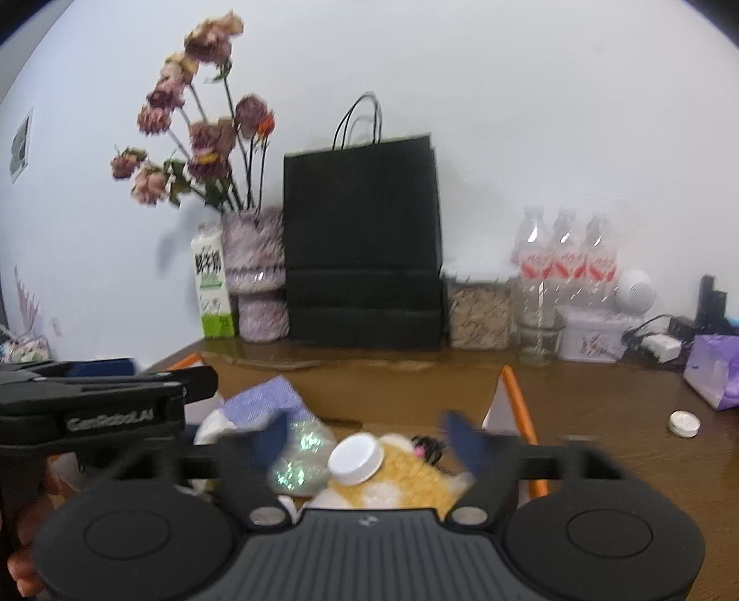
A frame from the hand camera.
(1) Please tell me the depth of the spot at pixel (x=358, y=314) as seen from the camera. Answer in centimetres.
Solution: 54.9
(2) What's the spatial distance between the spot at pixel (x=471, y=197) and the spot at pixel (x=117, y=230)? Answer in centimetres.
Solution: 98.6
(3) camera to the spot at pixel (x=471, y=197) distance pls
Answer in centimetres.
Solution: 54.9
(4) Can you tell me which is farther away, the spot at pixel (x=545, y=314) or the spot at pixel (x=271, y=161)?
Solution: spot at pixel (x=271, y=161)
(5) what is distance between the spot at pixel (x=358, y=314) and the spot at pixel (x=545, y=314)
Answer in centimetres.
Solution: 29.4
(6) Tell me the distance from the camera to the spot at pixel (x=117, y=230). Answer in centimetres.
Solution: 80.4
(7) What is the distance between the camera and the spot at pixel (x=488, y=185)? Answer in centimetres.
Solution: 53.3
